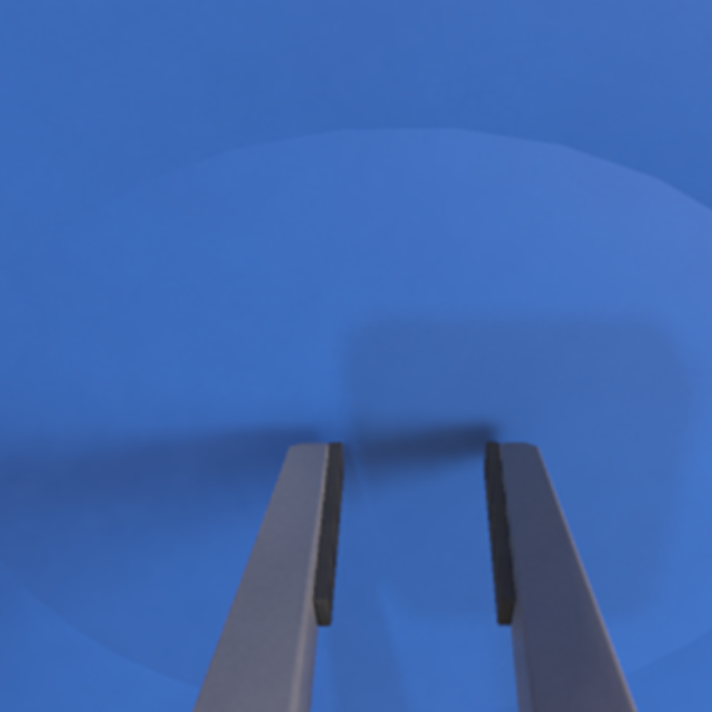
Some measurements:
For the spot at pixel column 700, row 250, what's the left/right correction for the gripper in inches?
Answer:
Right 1.4 inches.
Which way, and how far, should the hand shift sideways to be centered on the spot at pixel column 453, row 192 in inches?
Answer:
Right 0.2 inches.
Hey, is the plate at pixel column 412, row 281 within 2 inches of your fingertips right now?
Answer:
Yes.
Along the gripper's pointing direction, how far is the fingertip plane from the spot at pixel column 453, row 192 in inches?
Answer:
Approx. 0.2 inches.
